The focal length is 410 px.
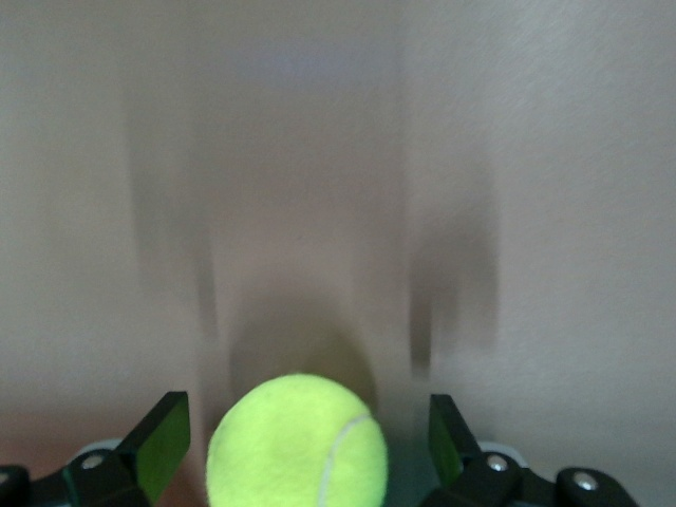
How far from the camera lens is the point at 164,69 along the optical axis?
170mm

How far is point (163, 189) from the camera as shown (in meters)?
0.179

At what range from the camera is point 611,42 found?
0.134m

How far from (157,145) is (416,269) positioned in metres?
0.122

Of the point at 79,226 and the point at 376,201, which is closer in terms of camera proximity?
the point at 376,201

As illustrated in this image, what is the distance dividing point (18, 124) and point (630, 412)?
0.946 ft

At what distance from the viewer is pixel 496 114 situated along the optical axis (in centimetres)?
14.5

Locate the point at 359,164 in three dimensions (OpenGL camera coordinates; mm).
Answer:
(7, 35, -159)

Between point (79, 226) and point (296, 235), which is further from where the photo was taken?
point (79, 226)

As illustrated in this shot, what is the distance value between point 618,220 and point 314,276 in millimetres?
114

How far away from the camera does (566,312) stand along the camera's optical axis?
0.151 metres

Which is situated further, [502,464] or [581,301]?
[581,301]

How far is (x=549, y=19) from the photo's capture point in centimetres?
13.7

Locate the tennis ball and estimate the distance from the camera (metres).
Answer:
[298, 445], 0.139 metres

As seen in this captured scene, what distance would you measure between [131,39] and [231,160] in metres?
0.067

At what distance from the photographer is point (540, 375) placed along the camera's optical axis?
0.515 feet

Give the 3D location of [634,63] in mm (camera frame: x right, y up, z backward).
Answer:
(97, 63, -134)

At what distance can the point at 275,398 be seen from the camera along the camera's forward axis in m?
0.149
